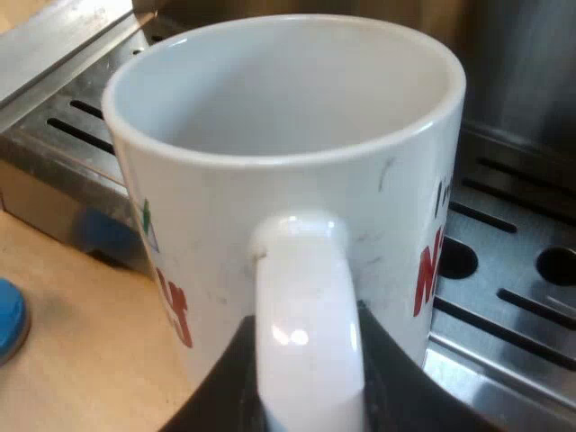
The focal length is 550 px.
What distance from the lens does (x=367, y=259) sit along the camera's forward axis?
122 mm

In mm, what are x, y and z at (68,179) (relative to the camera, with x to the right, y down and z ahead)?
(-102, -21, 250)

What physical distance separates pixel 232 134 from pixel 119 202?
9.3cm

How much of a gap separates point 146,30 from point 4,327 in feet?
0.577

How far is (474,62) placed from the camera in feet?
0.762

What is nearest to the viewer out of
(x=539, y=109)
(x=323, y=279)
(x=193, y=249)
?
(x=323, y=279)

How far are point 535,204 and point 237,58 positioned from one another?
14.5 cm

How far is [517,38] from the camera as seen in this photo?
8.50 inches

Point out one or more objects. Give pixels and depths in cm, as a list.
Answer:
- wooden table (81,360): 25.5 cm
- mug (288,162): 9.9 cm
- slotted metal drip tray (504,270): 21.4 cm

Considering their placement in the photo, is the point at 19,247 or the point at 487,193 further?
the point at 19,247

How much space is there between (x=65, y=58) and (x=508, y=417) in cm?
28.3

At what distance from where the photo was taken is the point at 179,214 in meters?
0.111

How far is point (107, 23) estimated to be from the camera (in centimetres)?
32.7

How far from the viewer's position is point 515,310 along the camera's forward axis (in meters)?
0.204

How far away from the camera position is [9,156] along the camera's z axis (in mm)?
259

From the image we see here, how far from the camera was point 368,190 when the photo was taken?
0.108 metres

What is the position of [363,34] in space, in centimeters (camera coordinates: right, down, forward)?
(1.8, -5.3, 15.2)

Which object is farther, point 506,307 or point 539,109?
point 539,109
